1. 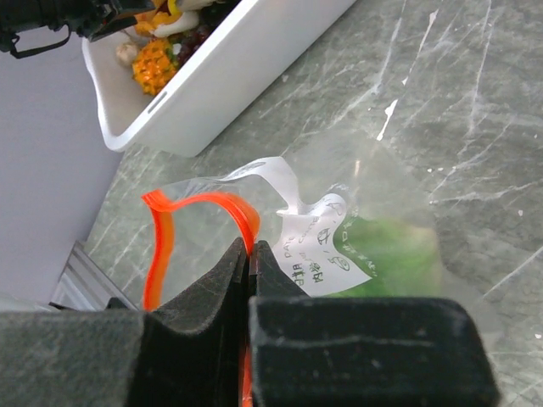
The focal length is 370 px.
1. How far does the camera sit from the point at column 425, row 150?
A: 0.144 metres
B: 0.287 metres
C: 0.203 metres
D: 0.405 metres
D
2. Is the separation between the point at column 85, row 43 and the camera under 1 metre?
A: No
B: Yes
B
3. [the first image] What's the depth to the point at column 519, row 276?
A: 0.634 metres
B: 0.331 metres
B
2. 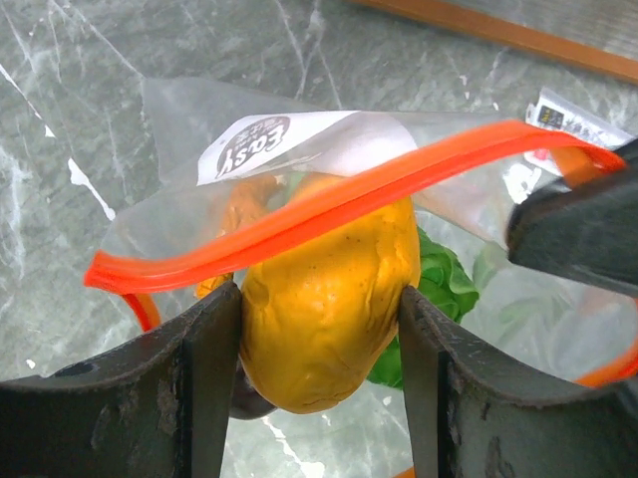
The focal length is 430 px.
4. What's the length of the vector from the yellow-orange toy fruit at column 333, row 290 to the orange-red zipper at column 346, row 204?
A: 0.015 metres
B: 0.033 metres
B
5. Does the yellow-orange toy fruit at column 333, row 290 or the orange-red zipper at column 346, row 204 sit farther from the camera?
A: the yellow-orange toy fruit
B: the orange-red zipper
A
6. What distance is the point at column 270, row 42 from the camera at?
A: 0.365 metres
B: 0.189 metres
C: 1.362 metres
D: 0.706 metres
A
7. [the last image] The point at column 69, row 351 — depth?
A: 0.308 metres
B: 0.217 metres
A
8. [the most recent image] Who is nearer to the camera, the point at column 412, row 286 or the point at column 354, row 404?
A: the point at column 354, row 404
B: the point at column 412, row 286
B
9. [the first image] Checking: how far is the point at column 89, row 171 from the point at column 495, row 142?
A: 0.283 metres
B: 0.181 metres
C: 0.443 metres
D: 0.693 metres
D
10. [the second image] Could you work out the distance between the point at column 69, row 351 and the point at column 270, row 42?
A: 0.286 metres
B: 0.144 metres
A
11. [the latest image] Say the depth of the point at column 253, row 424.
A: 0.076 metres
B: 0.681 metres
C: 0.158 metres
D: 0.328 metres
D
